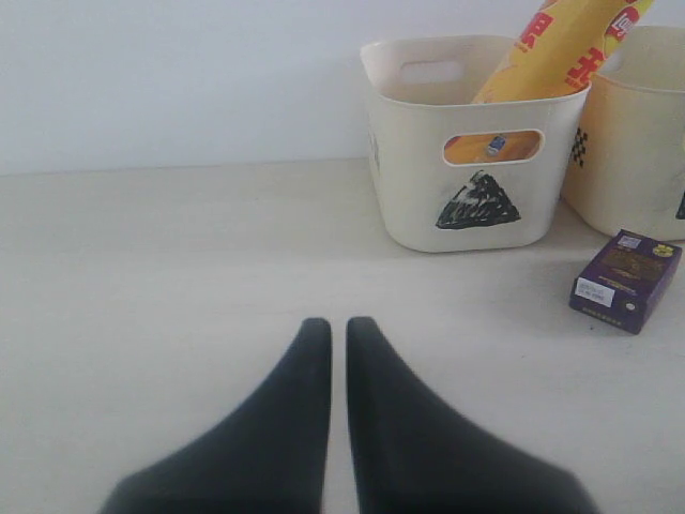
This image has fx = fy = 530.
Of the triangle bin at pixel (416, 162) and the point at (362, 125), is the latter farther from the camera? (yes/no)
Yes
